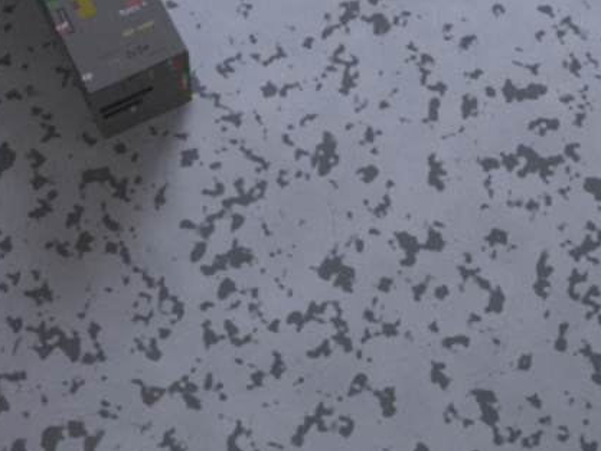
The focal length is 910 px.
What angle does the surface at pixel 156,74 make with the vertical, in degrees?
about 1 degree
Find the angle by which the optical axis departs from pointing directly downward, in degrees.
about 16 degrees
